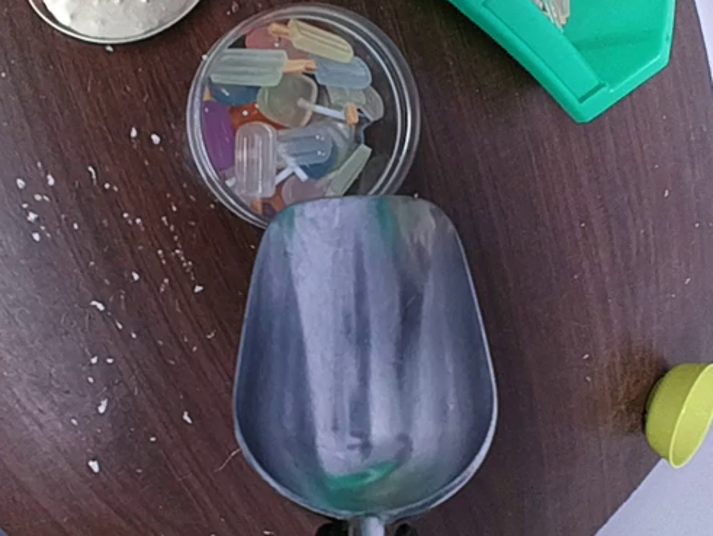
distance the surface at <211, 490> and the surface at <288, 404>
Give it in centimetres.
17.3 cm.
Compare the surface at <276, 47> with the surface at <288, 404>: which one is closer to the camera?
The surface at <288, 404>.
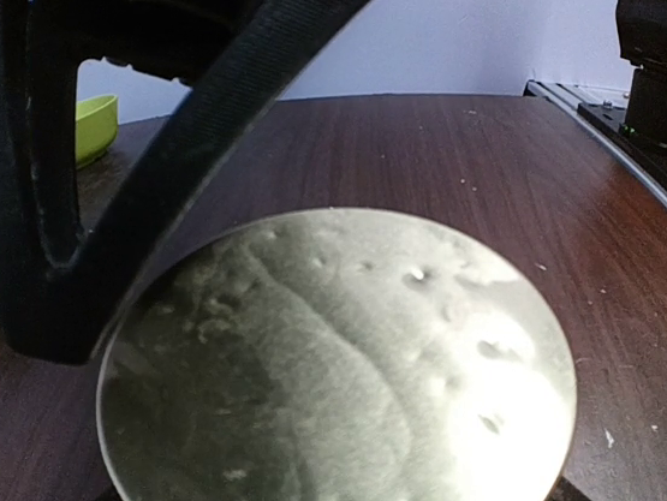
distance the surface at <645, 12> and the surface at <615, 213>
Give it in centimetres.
15.8 cm.
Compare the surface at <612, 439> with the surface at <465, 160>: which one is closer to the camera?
The surface at <612, 439>.
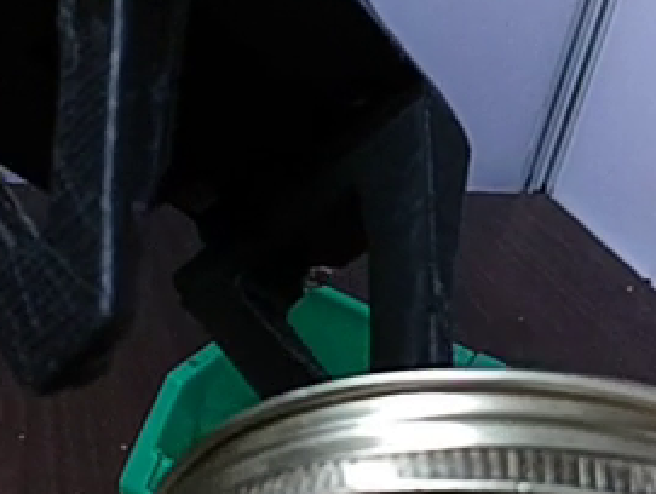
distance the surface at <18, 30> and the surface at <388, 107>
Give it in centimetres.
7.2 cm.
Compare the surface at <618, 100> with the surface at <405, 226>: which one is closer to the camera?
The surface at <405, 226>.
